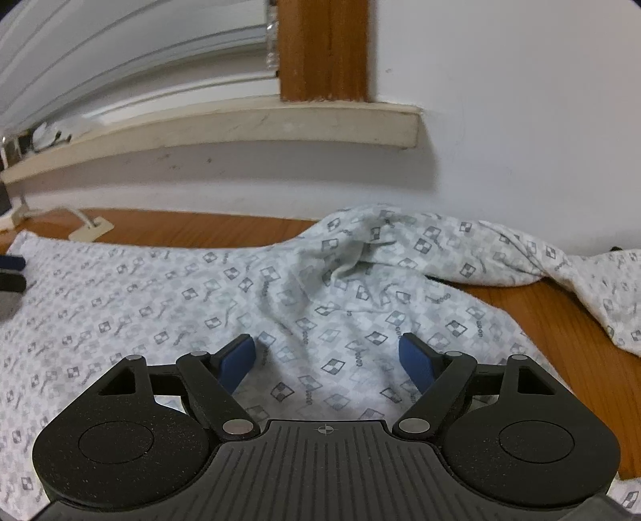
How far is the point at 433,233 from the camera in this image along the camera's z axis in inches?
8.13

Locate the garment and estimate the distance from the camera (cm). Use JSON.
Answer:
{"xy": [168, 288], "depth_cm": 18.1}

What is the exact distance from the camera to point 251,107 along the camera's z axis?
0.626ft

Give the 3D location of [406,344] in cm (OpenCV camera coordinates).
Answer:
(3.4, 3.1, 12.5)

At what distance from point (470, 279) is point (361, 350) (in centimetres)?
9.8

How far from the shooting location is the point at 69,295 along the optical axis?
0.566ft

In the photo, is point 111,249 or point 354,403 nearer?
point 354,403

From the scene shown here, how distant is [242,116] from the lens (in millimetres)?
187

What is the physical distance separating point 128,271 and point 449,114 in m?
0.27

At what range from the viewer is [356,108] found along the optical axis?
0.17 meters

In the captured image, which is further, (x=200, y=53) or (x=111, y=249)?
(x=200, y=53)

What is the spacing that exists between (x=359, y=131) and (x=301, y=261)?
9.2cm

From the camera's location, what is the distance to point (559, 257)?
0.607 feet

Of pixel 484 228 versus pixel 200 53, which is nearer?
pixel 484 228

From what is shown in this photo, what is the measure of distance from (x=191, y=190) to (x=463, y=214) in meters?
0.25

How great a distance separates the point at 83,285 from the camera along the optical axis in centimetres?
18.0

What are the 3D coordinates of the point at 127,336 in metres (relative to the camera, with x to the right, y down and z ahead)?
(-0.120, 0.039, 0.149)

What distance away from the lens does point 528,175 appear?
0.20 metres
